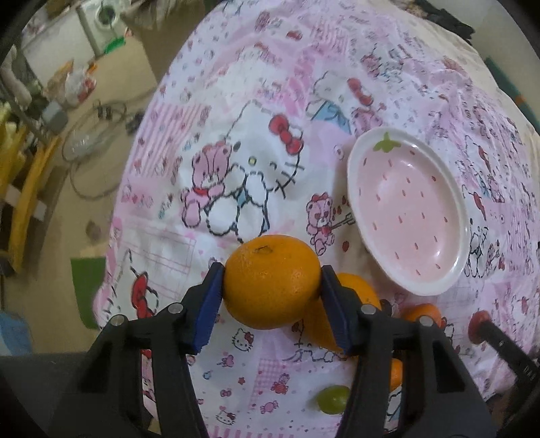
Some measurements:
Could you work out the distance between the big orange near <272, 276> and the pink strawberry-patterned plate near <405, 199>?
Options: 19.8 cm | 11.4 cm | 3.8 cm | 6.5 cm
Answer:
19.8 cm
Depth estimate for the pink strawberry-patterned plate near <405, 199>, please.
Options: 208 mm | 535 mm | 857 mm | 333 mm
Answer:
208 mm
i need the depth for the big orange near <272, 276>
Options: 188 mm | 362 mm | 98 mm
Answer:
98 mm
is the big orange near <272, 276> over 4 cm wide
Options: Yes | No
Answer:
Yes
